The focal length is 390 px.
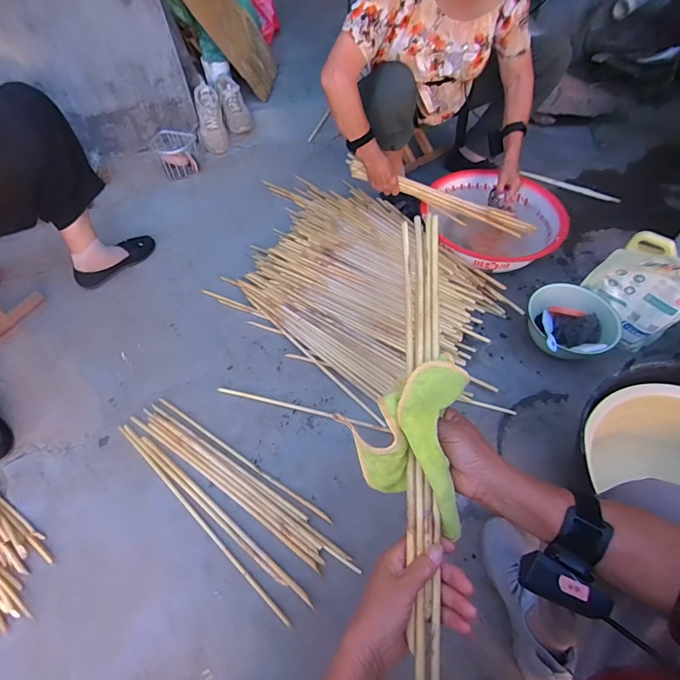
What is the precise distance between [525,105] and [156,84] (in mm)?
1113

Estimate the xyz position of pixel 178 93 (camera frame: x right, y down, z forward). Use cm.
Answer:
(-53.8, -82.1, 130.2)

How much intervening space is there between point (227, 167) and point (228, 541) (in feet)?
3.878

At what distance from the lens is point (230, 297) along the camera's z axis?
1040 mm

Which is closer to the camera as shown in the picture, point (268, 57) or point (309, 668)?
point (309, 668)

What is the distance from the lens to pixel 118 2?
1.081m

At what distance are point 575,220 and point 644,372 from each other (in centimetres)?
64.2

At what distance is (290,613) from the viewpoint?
2.148 feet

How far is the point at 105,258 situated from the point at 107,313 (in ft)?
0.482

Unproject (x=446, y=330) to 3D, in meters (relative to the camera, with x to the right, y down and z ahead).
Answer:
(0.241, -0.022, 0.888)

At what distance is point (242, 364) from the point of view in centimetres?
93.5

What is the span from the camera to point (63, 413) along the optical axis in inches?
34.26

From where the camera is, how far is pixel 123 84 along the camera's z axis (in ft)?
4.004

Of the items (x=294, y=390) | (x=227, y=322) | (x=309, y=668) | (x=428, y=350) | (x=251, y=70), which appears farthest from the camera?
(x=251, y=70)

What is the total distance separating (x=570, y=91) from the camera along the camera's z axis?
1298mm

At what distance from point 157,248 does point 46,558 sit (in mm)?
797

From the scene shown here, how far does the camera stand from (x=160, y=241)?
3.830 ft

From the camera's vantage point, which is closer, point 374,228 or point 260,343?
point 260,343

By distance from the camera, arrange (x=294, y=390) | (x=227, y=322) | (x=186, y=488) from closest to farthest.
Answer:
1. (x=186, y=488)
2. (x=294, y=390)
3. (x=227, y=322)

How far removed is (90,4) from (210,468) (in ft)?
4.180

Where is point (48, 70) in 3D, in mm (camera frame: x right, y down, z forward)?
(-846, -783, 1136)

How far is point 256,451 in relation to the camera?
824 millimetres

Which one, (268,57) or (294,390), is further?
(268,57)
